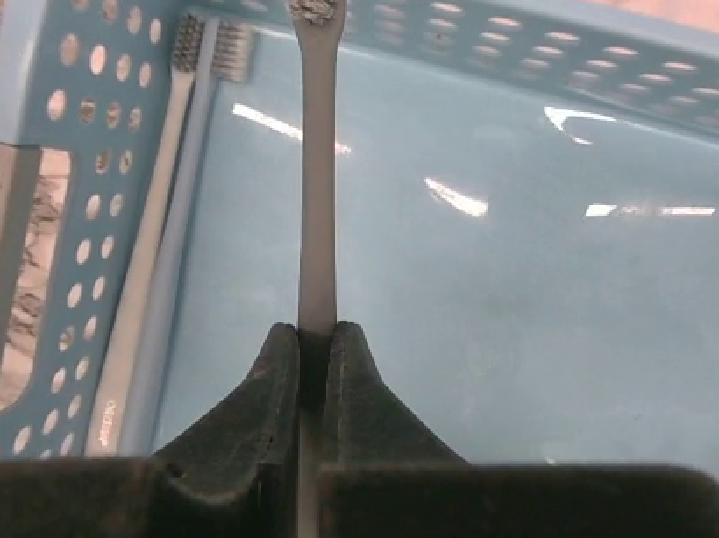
1. Depth estimate for point 42,356, please. A rough figure will do.
~21 cm
2. What is the Euclidean distance between point 700,438 and point 609,298? A rough figure will do.
~6 cm
3. Taking 50 cm as the threshold, is point 135,230 beyond it from the camera?
no
4. camera to point 4,200 distance pls
A rough figure will do.
~17 cm
5. What's the camera's distance to point 609,298? A rough figure will do.
~25 cm
6. For this image, determine the depth of point 700,438. A rough figure will do.
~25 cm
